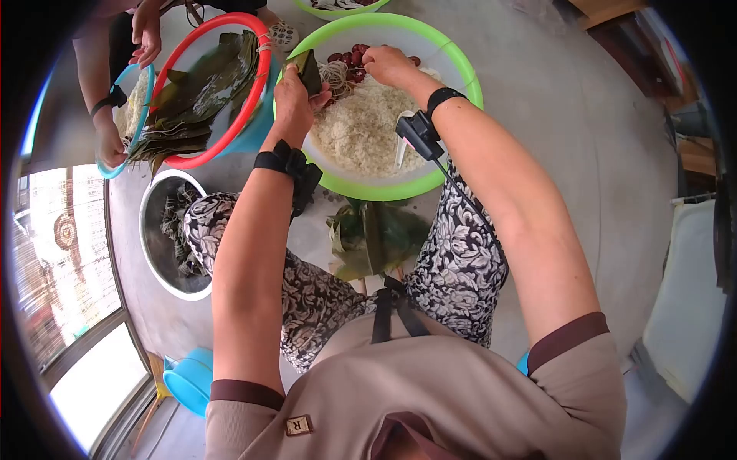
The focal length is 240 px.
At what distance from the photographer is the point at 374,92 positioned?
386 mm

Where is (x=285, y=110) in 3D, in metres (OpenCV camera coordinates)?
(-0.116, -0.162, 0.261)

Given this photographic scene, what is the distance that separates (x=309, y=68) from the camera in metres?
0.291

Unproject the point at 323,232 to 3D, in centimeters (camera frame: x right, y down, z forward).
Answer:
(-16.7, -0.4, 76.5)

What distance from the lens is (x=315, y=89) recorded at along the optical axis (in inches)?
12.64

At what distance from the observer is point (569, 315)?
0.428 ft

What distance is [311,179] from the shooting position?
328 millimetres

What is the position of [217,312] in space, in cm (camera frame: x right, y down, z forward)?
(-16.4, 8.2, 19.8)

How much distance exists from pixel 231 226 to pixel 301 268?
0.160m

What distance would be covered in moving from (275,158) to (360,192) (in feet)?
0.571

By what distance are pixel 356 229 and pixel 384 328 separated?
47.6 cm

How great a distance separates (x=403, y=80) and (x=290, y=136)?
16.8 cm

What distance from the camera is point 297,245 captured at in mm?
807

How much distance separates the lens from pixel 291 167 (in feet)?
0.876

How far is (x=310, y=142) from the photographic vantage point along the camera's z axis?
424 millimetres

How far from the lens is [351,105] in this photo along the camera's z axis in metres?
0.391
